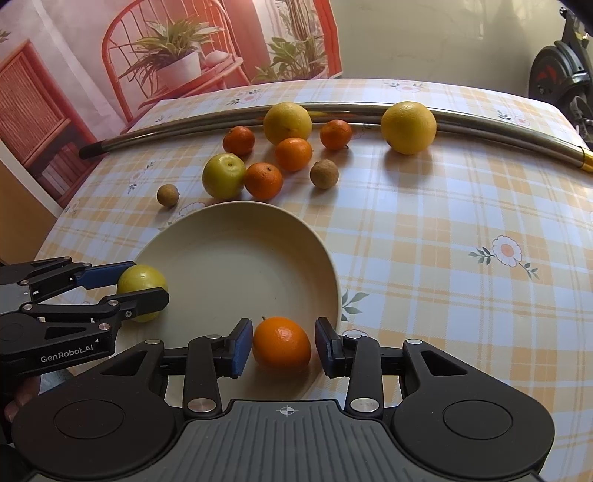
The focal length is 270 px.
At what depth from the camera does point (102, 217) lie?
35.0 centimetres

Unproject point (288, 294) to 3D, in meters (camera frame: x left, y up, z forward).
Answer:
(-0.003, -0.026, 0.207)

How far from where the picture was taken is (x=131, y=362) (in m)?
0.075

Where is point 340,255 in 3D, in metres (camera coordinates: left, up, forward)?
(-0.045, 0.003, 0.219)

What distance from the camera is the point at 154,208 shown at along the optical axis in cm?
31.8

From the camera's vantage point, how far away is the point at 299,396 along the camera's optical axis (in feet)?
0.444

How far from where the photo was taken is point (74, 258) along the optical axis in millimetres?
320

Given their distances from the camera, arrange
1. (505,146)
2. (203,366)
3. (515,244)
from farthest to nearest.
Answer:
(505,146) > (515,244) > (203,366)

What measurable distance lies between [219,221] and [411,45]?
4.357ft

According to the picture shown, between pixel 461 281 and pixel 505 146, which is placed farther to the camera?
pixel 505 146

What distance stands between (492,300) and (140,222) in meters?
0.375

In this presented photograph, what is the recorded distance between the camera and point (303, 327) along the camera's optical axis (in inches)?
7.31

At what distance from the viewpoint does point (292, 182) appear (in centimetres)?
27.8

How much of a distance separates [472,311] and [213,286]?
207mm

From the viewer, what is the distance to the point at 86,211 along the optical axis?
1.237 feet

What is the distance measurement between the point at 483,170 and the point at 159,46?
0.821 meters

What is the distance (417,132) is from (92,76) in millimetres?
769

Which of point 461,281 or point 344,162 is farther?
point 344,162

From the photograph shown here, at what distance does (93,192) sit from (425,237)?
20.16 inches

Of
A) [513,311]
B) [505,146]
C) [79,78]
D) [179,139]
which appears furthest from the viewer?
[79,78]

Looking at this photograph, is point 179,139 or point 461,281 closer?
point 461,281

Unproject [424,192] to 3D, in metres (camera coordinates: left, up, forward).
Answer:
(-0.132, 0.063, 0.230)

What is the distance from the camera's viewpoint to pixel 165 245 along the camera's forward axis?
24.9 cm
